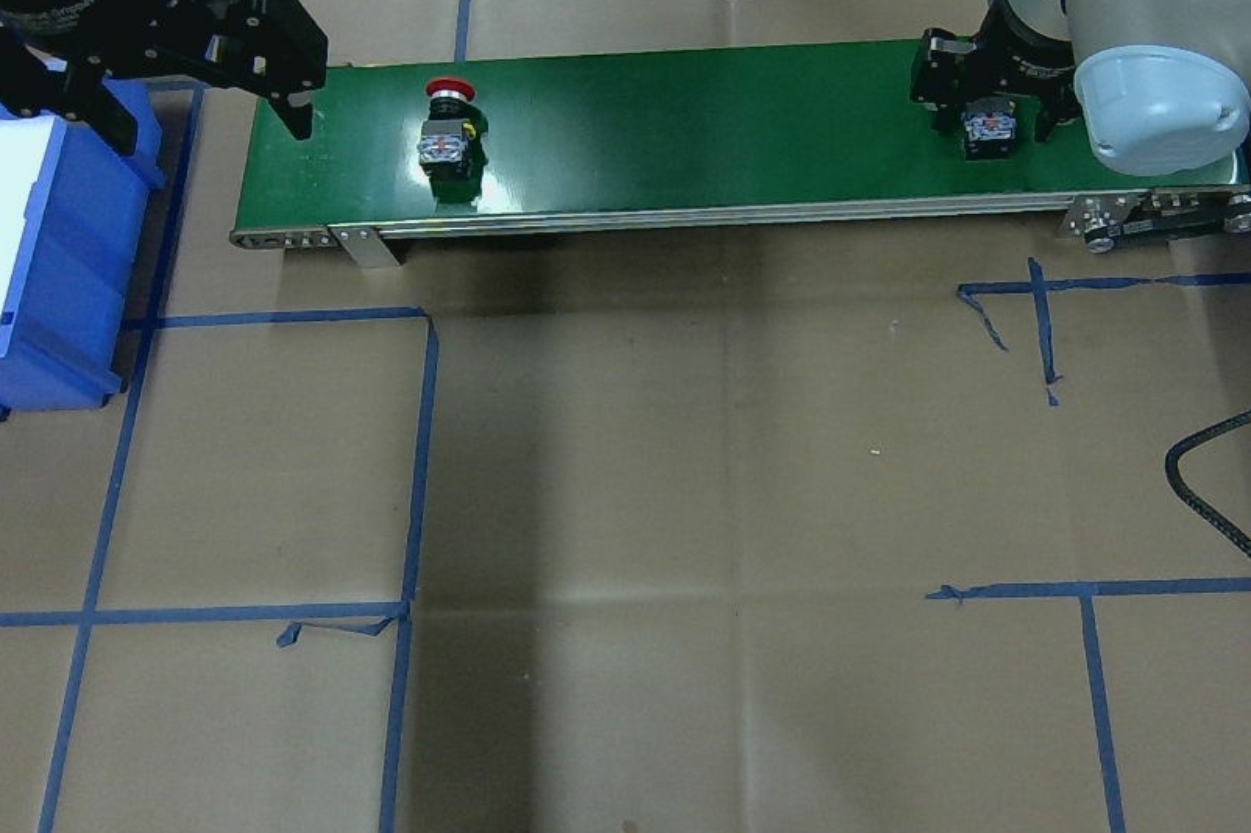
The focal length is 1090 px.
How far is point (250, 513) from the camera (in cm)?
83.2
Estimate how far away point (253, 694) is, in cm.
77.6
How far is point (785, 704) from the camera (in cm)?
75.1
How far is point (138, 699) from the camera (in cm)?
77.9
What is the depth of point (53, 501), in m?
0.847
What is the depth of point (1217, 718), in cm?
73.9
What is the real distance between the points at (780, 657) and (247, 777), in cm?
37.8
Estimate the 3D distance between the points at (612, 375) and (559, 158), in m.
0.178
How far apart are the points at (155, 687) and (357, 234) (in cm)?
36.2
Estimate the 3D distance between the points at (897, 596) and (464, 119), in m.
0.493
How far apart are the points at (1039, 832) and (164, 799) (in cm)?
59.3
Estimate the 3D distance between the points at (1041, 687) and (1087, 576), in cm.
8.6
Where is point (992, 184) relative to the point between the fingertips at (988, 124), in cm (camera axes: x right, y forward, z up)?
0.0, -1.3, -4.9
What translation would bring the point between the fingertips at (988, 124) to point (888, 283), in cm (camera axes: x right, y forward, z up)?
-7.2, 3.5, -12.3
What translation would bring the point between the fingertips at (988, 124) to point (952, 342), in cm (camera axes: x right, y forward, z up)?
-2.5, 1.3, -17.0
